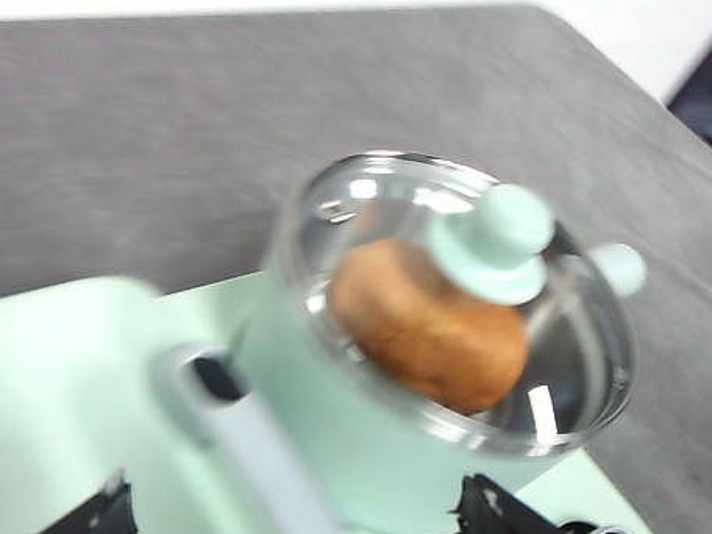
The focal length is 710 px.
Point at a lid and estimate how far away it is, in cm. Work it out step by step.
Location: (417, 338)
Edges: (276, 235), (631, 367)
Span in pixels = sqrt((631 - 276)**2 + (367 - 235)**2) = 379 px
Real span ~ 16.1 cm
Distance = focal length * real span / span in pixels = 710 * 16.1 / 379 = 30.2 cm
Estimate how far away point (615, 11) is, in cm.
103.6
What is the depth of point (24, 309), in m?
0.291
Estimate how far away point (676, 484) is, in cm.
47.4
